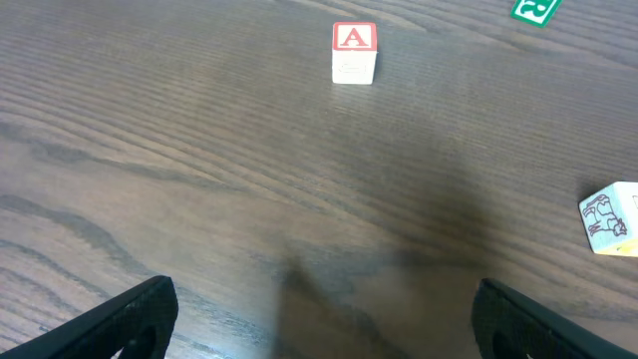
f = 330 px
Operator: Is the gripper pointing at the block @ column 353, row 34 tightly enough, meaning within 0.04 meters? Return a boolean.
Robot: False
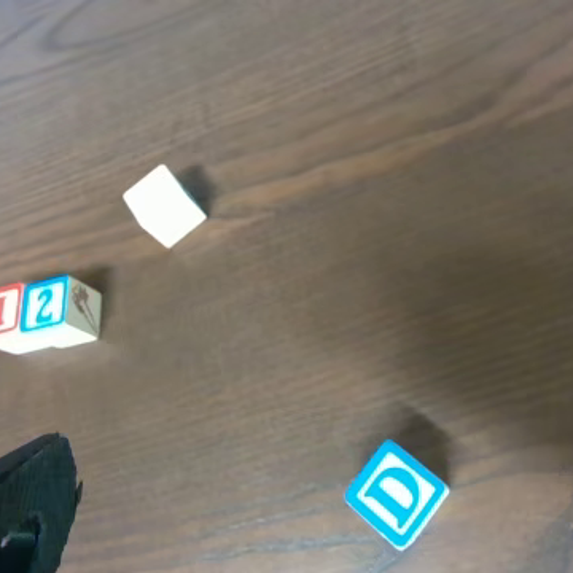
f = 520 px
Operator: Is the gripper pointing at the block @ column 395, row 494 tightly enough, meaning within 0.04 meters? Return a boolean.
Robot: False
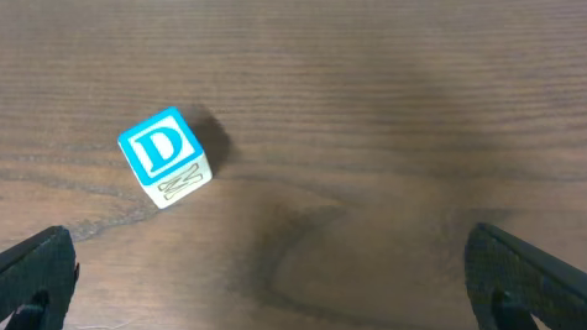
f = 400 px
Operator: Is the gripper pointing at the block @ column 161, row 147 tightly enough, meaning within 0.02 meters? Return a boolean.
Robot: False
